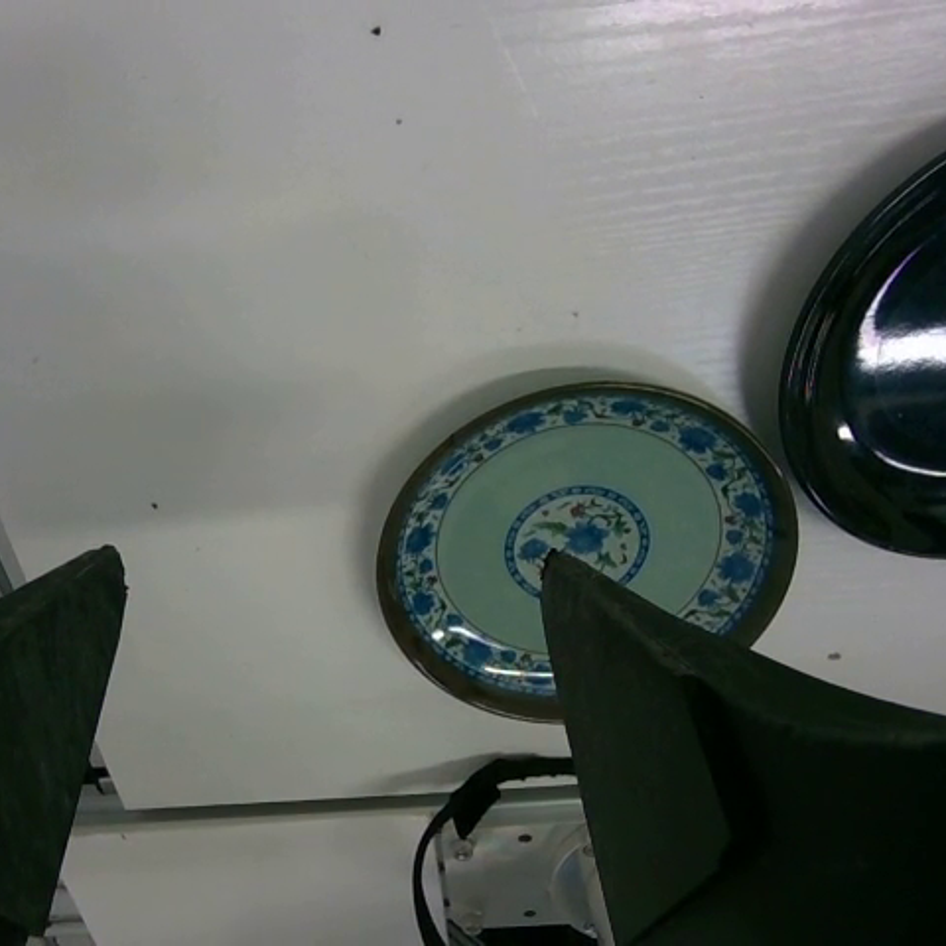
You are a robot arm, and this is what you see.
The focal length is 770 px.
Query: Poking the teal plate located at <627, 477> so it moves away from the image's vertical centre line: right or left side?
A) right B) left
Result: B
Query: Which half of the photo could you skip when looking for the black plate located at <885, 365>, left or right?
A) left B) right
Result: A
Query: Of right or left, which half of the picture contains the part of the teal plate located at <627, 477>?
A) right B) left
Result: A
